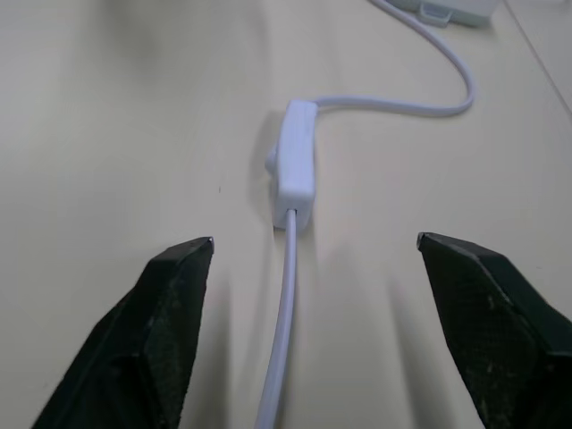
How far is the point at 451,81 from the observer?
0.758 ft

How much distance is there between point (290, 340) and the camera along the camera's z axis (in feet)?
0.419

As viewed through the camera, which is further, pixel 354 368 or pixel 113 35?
pixel 113 35

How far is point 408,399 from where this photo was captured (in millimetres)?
125

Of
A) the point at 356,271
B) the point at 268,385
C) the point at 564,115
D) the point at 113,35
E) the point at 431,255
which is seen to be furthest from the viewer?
the point at 564,115

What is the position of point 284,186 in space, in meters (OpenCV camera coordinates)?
(0.001, -0.010, 0.132)

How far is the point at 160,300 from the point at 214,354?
6.4cm

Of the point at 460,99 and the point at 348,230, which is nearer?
the point at 348,230

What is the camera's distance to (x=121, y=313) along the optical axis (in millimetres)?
64

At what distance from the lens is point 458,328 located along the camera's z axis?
0.080m

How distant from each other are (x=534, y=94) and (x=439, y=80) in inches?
2.94

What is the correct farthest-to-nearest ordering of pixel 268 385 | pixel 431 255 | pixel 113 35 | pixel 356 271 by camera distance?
pixel 113 35
pixel 356 271
pixel 268 385
pixel 431 255

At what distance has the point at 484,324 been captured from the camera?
69 millimetres

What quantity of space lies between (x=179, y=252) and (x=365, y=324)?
8.4 cm

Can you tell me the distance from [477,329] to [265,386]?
0.238 ft

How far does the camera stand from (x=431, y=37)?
25.0 cm

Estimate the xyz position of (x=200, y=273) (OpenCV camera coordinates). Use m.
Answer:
(-0.021, 0.015, 0.091)

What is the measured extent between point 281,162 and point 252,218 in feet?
0.093

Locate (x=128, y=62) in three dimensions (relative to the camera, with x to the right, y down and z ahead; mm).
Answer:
(-81, -80, 185)

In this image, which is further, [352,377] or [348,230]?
[348,230]

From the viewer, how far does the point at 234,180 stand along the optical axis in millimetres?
160

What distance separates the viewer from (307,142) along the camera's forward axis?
148 millimetres
